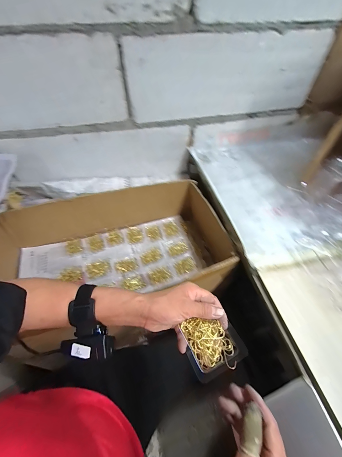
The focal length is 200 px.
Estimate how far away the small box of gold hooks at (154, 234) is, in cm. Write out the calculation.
Edges: (150, 225), (155, 241)
True size ≈ 5.7 cm
Size in the image = sqrt((155 - 150)^2 + (241 - 225)^2) = 17 px
Depth = focal length * true size / size in the image = 200 * 5.7 / 17 = 67.1 cm
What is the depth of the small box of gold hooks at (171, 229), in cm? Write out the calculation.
Edges: (163, 229), (178, 229)
True size ≈ 5.4 cm
Size in the image = 178 - 163 = 15 px
Depth = focal length * true size / size in the image = 200 * 5.4 / 15 = 72.0 cm
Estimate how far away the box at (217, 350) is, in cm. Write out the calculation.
Edges: (189, 318), (218, 376)
True size ≈ 9.0 cm
Size in the image = sqrt((218 - 189)^2 + (376 - 318)^2) = 65 px
Depth = focal length * true size / size in the image = 200 * 9.0 / 65 = 27.7 cm
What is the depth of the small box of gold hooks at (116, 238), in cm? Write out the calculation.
Edges: (105, 240), (122, 235)
True size ≈ 6.0 cm
Size in the image = sqrt((122 - 105)^2 + (240 - 235)^2) = 18 px
Depth = focal length * true size / size in the image = 200 * 6.0 / 18 = 66.7 cm
